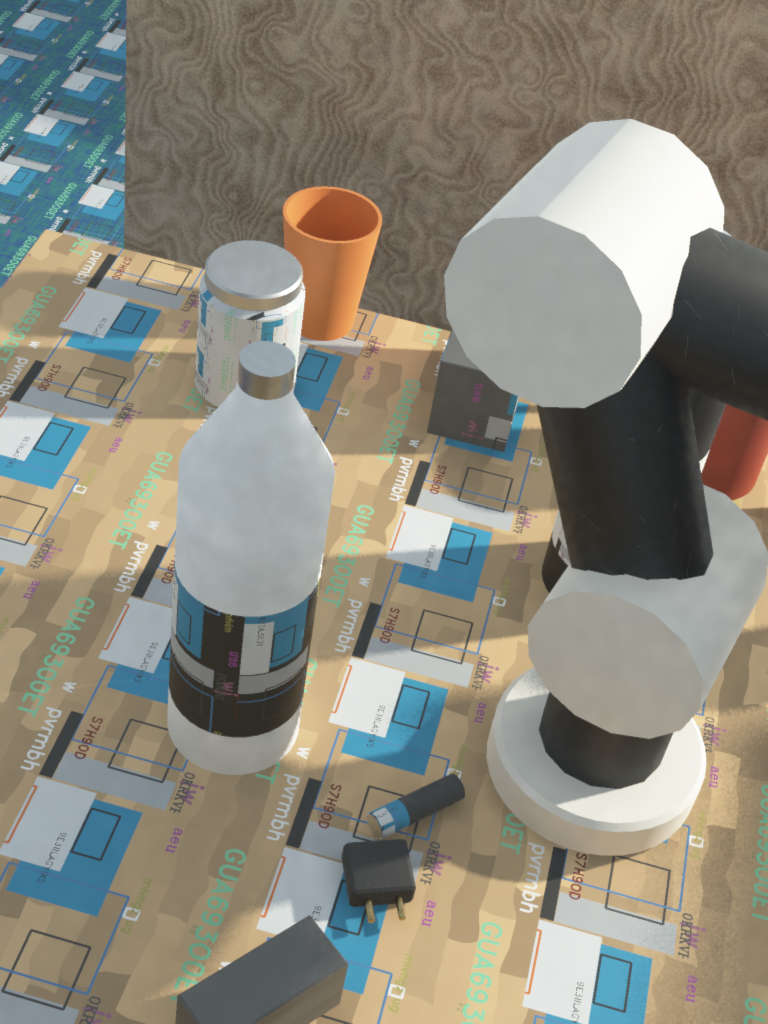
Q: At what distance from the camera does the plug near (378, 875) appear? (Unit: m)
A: 0.933 m
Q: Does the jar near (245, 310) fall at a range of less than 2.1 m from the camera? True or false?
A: true
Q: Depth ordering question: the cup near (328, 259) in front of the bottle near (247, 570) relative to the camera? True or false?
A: false
